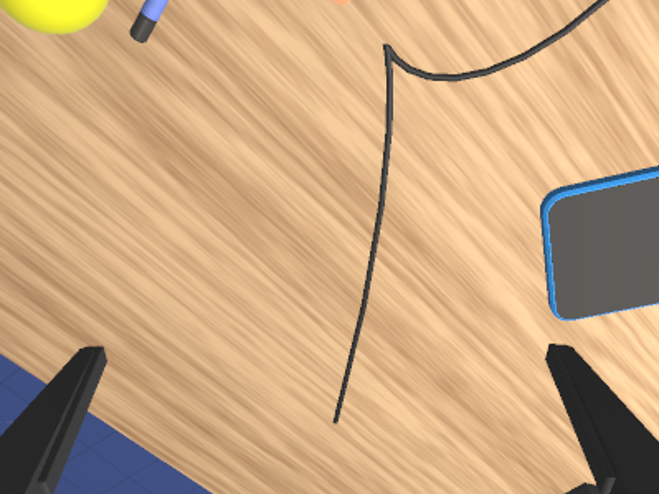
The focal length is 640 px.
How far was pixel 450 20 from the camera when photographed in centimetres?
26.0

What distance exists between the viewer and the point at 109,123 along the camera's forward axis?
0.28 meters

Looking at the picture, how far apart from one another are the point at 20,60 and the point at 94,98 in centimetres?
3.2

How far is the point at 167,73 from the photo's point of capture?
0.27m

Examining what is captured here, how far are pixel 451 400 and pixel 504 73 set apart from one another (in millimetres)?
184

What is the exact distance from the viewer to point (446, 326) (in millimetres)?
336

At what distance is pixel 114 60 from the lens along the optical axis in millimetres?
268

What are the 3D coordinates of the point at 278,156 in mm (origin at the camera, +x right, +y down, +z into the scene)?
(-23, -41, 289)

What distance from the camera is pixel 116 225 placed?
307 mm

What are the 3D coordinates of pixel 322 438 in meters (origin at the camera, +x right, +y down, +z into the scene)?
(-0.004, 0.113, 0.378)

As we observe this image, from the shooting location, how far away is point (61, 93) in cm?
27.5

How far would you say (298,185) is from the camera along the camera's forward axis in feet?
0.97

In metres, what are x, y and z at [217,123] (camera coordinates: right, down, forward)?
(-0.049, -0.054, 0.282)

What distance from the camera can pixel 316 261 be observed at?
1.039 ft
